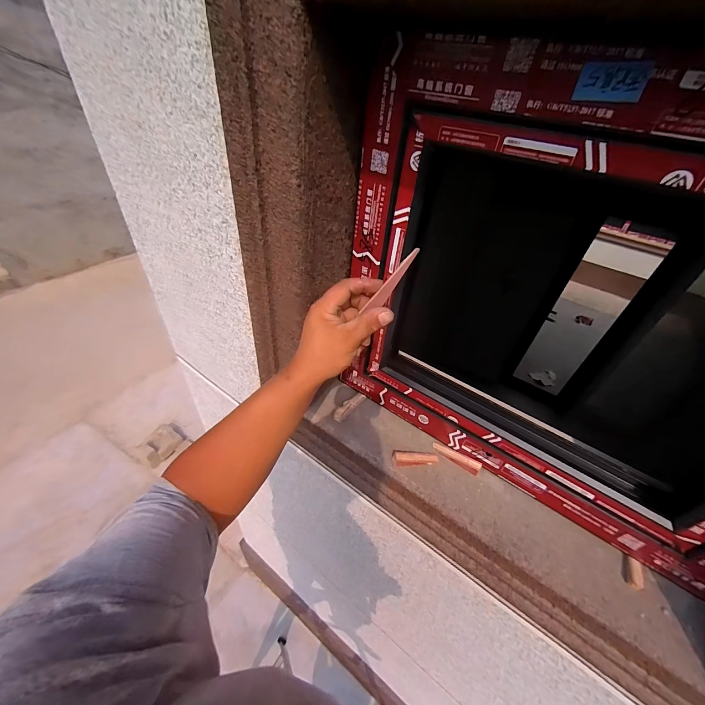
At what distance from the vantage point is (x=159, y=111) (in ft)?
1.72

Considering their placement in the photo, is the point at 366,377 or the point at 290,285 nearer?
the point at 290,285

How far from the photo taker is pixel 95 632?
0.20m

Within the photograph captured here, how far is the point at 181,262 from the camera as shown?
0.74m

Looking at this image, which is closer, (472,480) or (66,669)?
(66,669)

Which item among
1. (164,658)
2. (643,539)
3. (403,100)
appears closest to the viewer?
(164,658)

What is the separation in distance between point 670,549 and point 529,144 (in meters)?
0.60

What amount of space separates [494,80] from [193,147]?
17.79 inches

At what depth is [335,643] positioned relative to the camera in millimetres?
2113

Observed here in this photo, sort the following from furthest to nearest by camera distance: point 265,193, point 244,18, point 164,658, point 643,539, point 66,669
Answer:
point 643,539
point 265,193
point 244,18
point 164,658
point 66,669

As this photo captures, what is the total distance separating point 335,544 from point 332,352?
105.6cm

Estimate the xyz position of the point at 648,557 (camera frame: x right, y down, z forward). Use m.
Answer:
(0.467, 0.323, 0.498)

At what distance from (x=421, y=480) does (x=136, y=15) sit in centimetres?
85.0

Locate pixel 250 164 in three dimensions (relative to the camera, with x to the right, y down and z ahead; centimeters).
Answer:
(-13.2, -24.3, 40.8)

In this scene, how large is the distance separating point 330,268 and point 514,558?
553mm

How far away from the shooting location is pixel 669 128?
10.58 inches

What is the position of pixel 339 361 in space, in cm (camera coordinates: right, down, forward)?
(-1.6, 1.1, 39.6)

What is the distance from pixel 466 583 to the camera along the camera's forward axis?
28.32 inches

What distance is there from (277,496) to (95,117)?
1237mm

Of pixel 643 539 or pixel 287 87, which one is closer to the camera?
pixel 287 87

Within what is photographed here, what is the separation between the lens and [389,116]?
397mm

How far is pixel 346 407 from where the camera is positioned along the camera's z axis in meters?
0.68

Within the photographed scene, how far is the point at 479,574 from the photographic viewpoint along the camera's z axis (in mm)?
568
